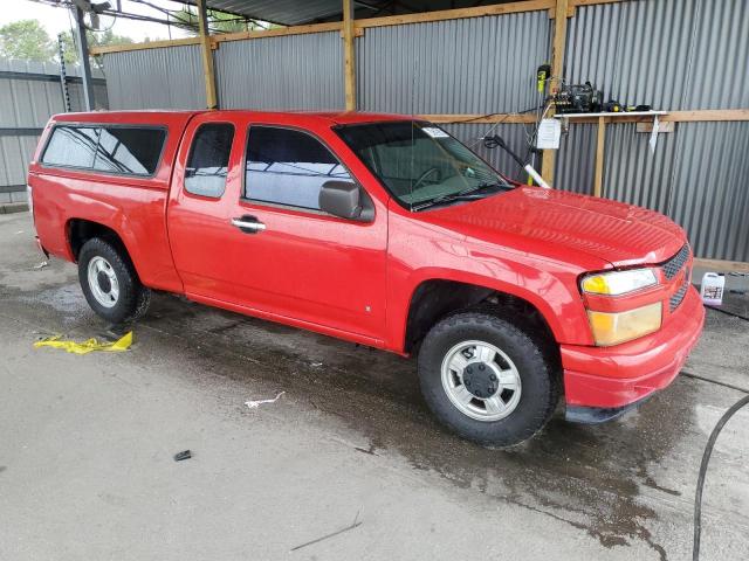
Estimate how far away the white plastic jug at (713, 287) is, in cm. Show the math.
Edges: (712, 272), (712, 306)
Physical span ~ 33.0 cm
Apparent span = 306 - 272 = 34 px
Focal length ~ 570 px
Depth = focal length * physical span / apparent span = 570 * 33.0 / 34 = 553.2 cm
